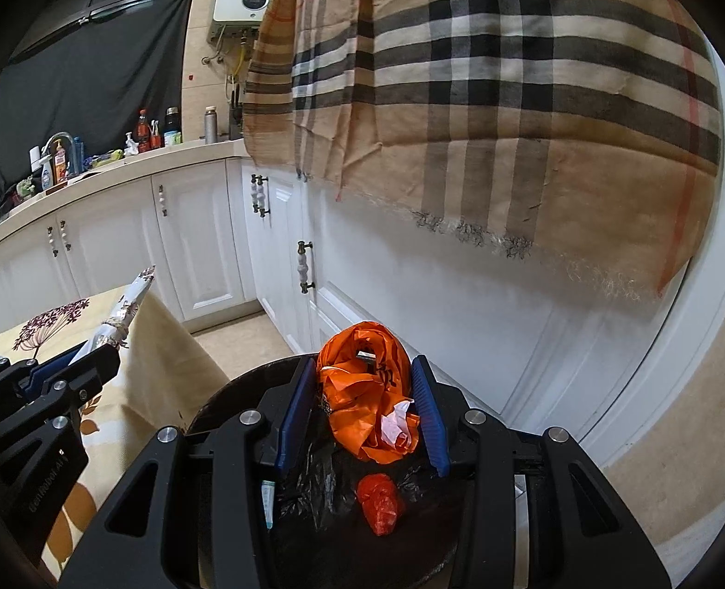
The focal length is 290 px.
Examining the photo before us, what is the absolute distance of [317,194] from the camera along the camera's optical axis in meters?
0.489

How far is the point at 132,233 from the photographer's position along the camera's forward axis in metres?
0.774

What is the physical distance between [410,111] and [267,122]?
0.319 m

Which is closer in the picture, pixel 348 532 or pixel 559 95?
pixel 559 95

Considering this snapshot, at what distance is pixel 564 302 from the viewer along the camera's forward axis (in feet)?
0.643

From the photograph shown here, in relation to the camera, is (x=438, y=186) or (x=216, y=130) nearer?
(x=438, y=186)

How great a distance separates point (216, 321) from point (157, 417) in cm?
109.6

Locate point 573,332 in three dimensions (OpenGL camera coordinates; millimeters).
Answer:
(180, -33, -194)

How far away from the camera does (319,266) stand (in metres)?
0.568

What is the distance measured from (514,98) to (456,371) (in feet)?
0.983

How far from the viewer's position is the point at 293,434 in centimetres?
7.7

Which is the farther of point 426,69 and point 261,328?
point 261,328

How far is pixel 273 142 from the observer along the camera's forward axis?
430 mm

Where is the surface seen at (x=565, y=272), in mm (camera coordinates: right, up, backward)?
(165, 18, -188)

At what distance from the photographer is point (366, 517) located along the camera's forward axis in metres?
0.229

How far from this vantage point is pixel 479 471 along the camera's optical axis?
5.5 cm

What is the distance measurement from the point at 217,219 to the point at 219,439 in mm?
1096

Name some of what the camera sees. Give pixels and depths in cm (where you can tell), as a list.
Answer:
- crumpled orange plastic bag (368,396): 10.2 cm
- red wad (380,503): 22.8 cm
- bin (224,410): 26.2 cm
- small tube (268,503)
